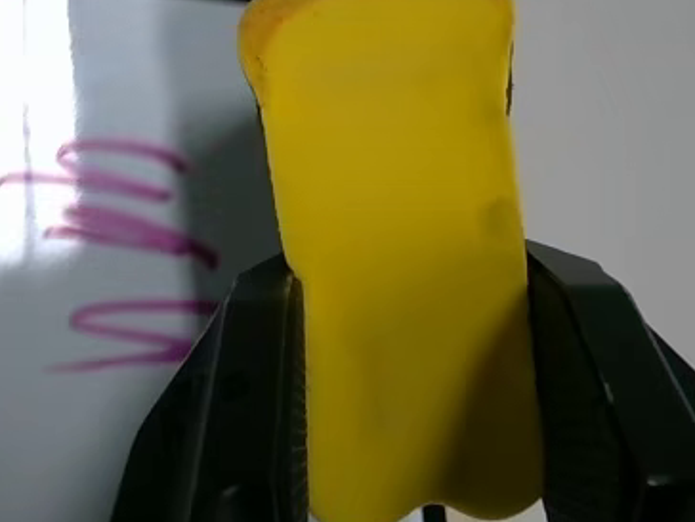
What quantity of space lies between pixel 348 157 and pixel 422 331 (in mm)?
22

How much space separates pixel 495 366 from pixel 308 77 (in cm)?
4.1

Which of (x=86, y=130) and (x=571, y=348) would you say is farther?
(x=86, y=130)

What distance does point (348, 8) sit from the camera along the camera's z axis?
0.297 ft

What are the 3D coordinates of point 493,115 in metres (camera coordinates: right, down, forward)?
(0.017, -0.017, 0.089)

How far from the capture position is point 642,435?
0.065 m

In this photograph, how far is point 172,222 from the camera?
0.395 feet

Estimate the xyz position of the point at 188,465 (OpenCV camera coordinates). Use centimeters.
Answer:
(-1.4, 1.7, 6.5)

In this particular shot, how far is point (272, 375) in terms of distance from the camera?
7.2 centimetres

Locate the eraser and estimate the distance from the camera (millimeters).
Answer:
(392,264), 88 millimeters

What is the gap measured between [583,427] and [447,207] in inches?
1.14

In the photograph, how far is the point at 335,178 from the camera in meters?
0.089

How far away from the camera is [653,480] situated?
0.205 ft

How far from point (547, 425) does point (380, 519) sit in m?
0.022

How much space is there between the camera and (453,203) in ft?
0.290

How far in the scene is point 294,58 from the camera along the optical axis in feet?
0.295

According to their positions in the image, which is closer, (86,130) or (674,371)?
(674,371)
